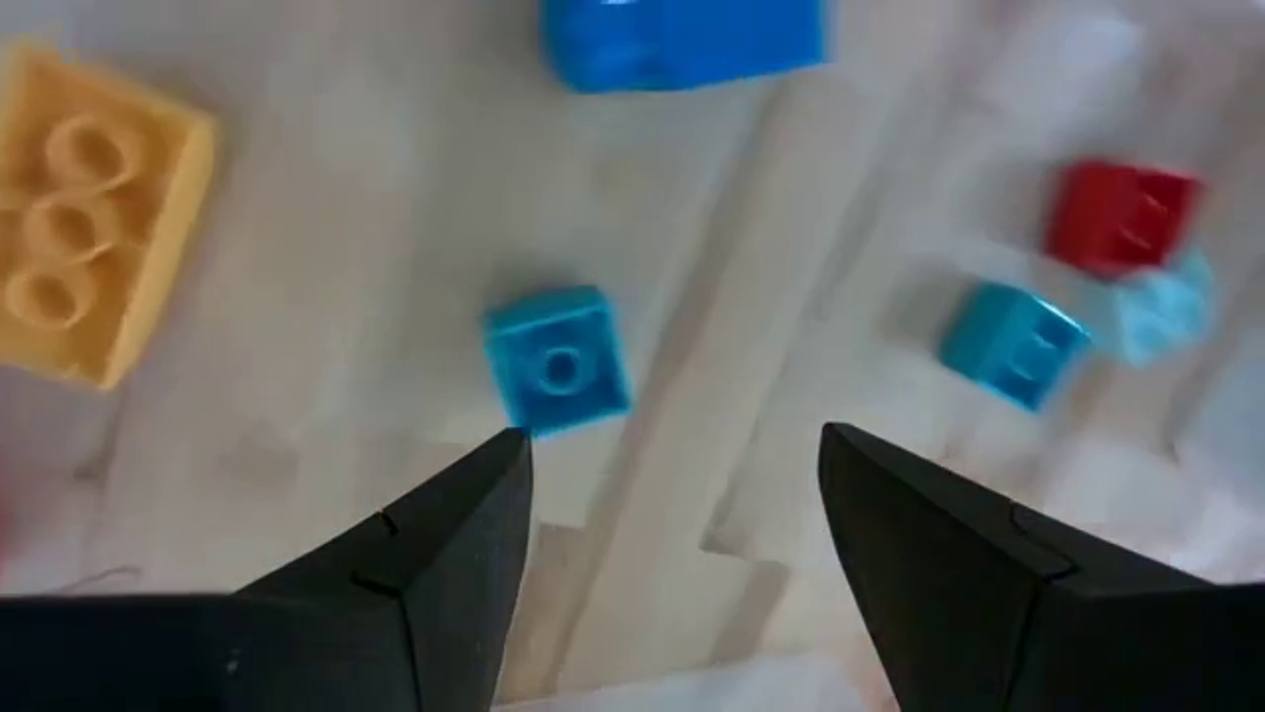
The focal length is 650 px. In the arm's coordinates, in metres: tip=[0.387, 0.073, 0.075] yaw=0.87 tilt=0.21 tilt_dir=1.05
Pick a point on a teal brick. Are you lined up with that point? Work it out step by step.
Teal brick: at (560, 362)
Going straight down, the gripper lands at: (622, 348)
Gap right in the picture ≈ -0.017 m
Gap up in the picture ≈ -0.004 m
Picture right, in the arm's axes = (cos(yaw), sin(yaw)) = (cos(0.87), sin(0.87)) = (0.645, 0.764)
Picture up, in the arm's axes = (-sin(yaw), cos(yaw)) = (-0.764, 0.645)
Move = gap right × picture right + gap up × picture up = -0.017 × (0.645, 0.764) + (-0.004) × (-0.764, 0.645) = (-0.008, -0.016) m
Target = tip + move = (0.387, 0.073) + (-0.008, -0.016) = (0.379, 0.057) m
Length of the move = √((-0.008)² + (-0.016)²) = 0.018 m
Lined up (within 0.02 m)? 0.018 < 0.02, so yes
